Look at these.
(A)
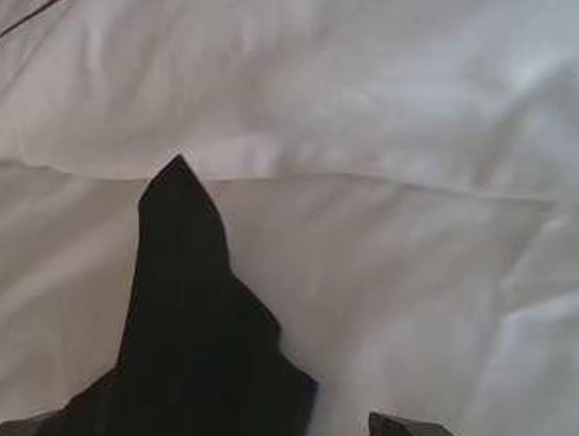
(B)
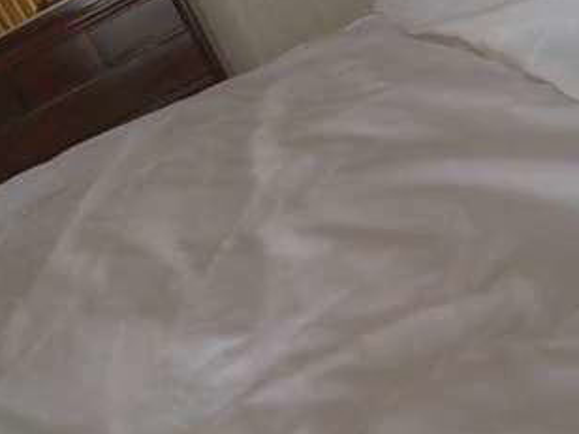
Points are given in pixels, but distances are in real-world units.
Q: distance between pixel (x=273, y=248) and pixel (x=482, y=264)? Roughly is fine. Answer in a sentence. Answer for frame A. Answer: The straight-line distance between pixel (x=273, y=248) and pixel (x=482, y=264) is 107 mm.
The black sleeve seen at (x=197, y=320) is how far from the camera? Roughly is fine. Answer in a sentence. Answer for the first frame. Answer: Relative to the camera, the black sleeve seen at (x=197, y=320) sits at a depth of 319 mm.
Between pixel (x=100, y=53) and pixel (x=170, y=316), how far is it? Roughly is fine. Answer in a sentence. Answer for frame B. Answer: The vector from pixel (x=170, y=316) to pixel (x=100, y=53) has a length of 2645 mm.
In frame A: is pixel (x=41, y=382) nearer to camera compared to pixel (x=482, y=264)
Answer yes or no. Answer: no
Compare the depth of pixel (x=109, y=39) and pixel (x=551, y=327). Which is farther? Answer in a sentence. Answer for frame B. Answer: Checking pixel (x=109, y=39) against pixel (x=551, y=327), the farther from the camera turns out to be pixel (x=109, y=39).
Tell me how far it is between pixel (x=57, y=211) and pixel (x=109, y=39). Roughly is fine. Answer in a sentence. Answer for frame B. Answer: The Euclidean distance from pixel (x=57, y=211) to pixel (x=109, y=39) measures 2081 mm.
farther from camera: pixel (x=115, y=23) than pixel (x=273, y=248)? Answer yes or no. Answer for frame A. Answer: yes
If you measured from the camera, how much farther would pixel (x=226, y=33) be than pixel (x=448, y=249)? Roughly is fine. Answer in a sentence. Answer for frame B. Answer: How much farther pixel (x=226, y=33) is than pixel (x=448, y=249) from the camera: 3027 mm.
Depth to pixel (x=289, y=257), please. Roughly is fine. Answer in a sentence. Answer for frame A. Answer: Measured from the camera, pixel (x=289, y=257) is 305 mm away.
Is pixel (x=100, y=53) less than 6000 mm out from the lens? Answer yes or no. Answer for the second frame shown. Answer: yes
